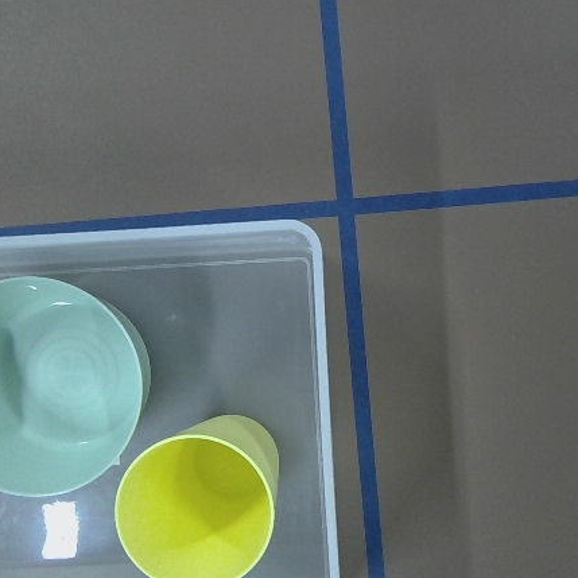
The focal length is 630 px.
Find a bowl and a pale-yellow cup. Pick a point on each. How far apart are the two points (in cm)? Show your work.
Bowl: pixel (45, 364), depth ≈ 37.7 cm
Pale-yellow cup: pixel (198, 495), depth ≈ 36.5 cm
Offset across the image ≈ 12.1 cm
Depth offset = 37.7 − 36.5 = 1.2 cm
Distance = √(offset across the image² + depth offset²) = √(12.1² + 1.2²) = 12.2 cm
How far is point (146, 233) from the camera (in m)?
0.274
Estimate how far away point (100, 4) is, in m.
0.368
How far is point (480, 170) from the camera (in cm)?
37.1
